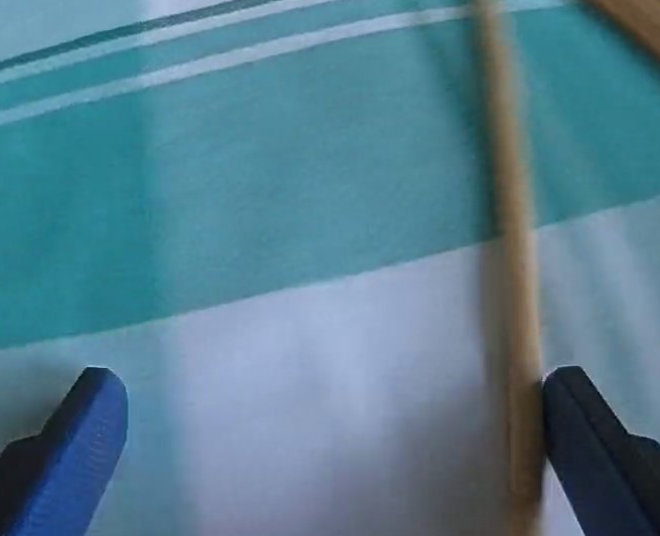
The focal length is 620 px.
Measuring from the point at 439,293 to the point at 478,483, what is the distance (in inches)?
1.63

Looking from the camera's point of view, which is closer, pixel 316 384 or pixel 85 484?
pixel 85 484

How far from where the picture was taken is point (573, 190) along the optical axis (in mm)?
141

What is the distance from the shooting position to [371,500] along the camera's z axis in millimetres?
114

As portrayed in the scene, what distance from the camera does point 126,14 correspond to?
0.590 ft

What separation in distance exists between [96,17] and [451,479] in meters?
0.171

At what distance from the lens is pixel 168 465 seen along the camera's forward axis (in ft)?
0.390

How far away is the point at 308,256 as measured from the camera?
0.454 ft

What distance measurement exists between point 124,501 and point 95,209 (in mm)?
72

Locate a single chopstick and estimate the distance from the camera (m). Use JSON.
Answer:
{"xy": [509, 202], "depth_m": 0.140}

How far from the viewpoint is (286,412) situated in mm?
123

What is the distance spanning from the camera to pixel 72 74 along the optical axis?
16.9cm

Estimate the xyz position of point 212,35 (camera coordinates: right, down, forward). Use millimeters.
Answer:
(-35, -68, 172)

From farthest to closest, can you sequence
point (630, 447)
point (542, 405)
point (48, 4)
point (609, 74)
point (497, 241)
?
point (48, 4) > point (609, 74) > point (497, 241) > point (542, 405) > point (630, 447)

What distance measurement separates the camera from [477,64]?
0.161 meters

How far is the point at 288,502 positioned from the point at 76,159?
0.103 m

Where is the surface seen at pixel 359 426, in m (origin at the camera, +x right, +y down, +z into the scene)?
(0.006, 0.032, 0.121)

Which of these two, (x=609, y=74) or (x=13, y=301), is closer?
(x=13, y=301)
